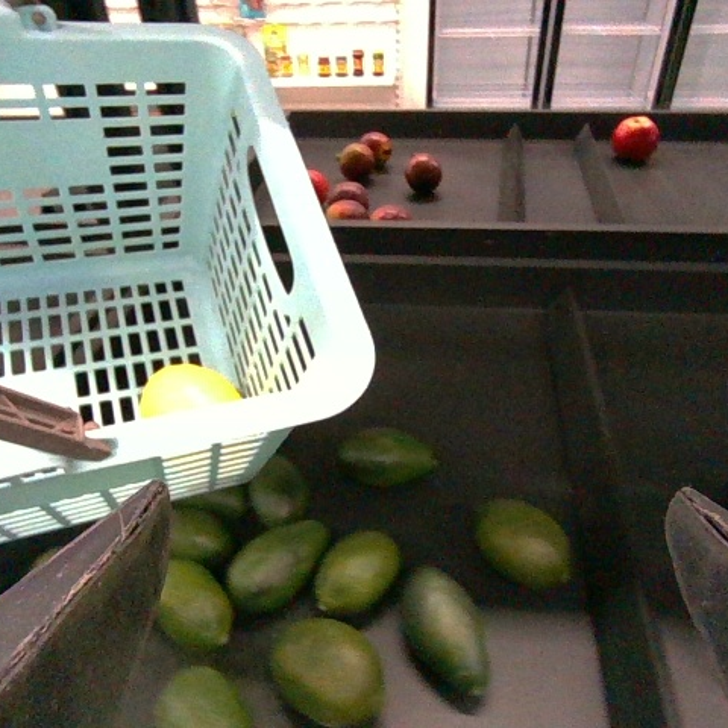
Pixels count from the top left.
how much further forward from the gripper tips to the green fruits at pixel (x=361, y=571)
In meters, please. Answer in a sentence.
To be level with the green fruits at pixel (x=361, y=571), the gripper must still advance 0.249 m.
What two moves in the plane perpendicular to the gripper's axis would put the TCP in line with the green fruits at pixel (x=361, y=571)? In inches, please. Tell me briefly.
You'd move 0.6 in to the left and 11.6 in down.
